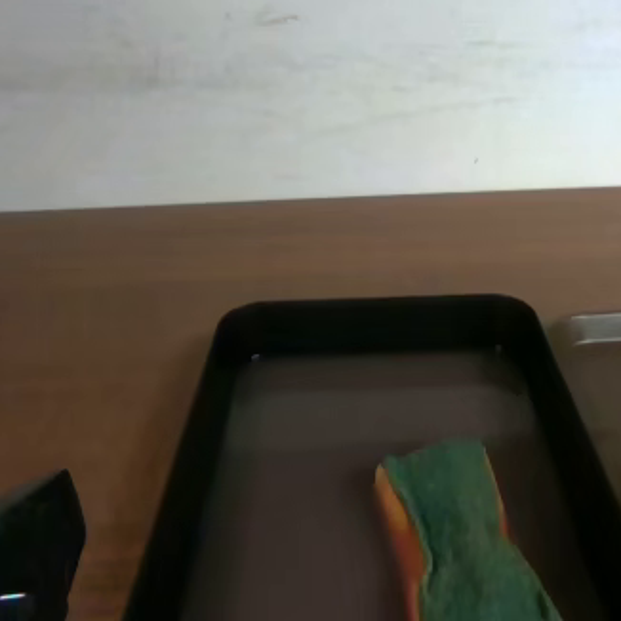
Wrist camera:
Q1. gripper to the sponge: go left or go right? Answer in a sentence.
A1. The lateral correction needed for the sponge is to the right.

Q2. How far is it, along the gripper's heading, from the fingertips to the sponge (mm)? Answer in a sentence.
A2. Looking down the gripper's axis, the fingertips are behind the sponge by 91 mm.

